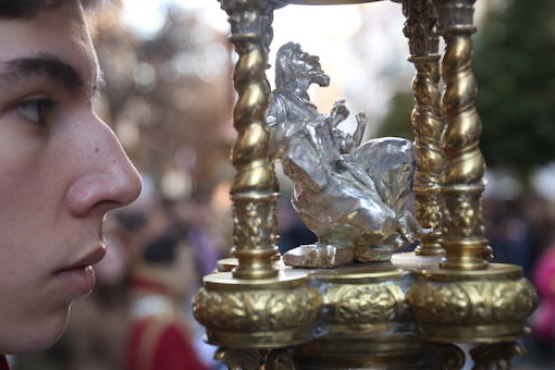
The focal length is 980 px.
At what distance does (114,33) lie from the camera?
643 inches

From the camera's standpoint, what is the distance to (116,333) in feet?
19.5

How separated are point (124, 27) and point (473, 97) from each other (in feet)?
53.7

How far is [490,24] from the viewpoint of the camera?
15.9 meters

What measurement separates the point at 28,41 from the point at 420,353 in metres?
0.74

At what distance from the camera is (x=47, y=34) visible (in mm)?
1320

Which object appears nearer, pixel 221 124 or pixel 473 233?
pixel 473 233

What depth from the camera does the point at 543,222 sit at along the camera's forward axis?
12.9 m

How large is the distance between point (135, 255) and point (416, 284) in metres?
4.85

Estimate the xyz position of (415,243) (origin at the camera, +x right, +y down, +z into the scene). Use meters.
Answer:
(0.25, 0.10, 1.80)

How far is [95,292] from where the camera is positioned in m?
5.78

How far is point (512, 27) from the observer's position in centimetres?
1565

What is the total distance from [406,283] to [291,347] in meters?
0.20

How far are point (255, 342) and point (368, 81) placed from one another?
177 inches

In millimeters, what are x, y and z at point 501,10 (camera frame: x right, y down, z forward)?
(3530, -2767, 15829)

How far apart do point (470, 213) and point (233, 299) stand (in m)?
0.37

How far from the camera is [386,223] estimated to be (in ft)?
5.28

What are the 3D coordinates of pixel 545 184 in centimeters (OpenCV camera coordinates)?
(530, -1, 1992)

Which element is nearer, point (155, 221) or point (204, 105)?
point (155, 221)

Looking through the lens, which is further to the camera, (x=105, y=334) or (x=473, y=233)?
(x=105, y=334)

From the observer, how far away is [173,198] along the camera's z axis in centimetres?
1282

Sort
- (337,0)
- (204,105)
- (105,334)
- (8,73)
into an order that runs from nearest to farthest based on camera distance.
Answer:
1. (8,73)
2. (337,0)
3. (105,334)
4. (204,105)

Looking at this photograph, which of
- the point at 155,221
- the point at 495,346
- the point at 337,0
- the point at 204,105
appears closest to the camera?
the point at 495,346
